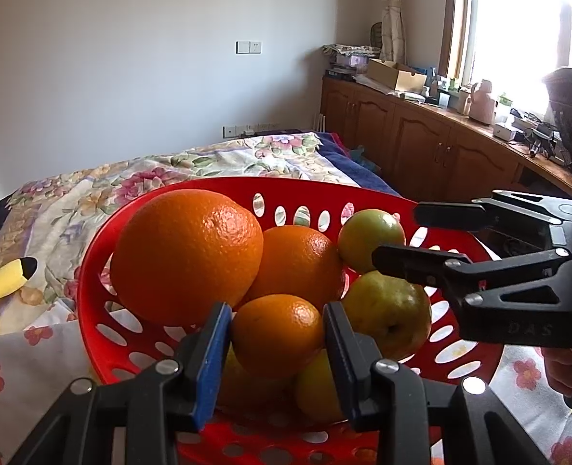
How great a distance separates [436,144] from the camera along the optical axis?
130.8 centimetres

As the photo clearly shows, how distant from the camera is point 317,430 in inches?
5.56

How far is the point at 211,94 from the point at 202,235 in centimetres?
191.2

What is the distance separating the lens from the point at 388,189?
1.067m

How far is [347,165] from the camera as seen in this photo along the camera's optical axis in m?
1.183

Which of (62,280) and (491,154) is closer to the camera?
(62,280)

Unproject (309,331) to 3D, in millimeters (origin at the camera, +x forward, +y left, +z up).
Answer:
(106, -9, -37)

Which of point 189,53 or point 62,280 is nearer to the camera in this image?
point 62,280

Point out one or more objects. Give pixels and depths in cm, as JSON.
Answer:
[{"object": "red basket", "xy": [378, 199], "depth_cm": 24.4}]

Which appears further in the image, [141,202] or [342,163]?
[342,163]

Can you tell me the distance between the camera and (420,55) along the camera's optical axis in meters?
1.575

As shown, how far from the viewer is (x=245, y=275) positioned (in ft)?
0.544

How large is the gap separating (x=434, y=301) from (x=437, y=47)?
1.948 metres

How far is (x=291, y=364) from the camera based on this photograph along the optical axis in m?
0.102

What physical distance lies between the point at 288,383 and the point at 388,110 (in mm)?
1697

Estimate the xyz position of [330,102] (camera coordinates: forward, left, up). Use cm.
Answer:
(201.4, -32.8, 94.9)

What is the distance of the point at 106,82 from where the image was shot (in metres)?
1.387

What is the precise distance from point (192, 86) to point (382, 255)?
6.238ft
